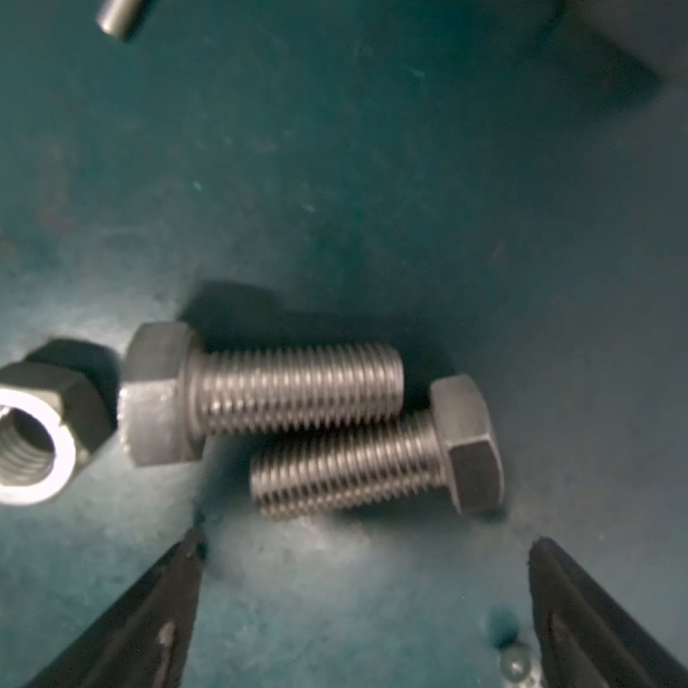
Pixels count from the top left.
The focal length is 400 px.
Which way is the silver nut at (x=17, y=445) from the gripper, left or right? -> left
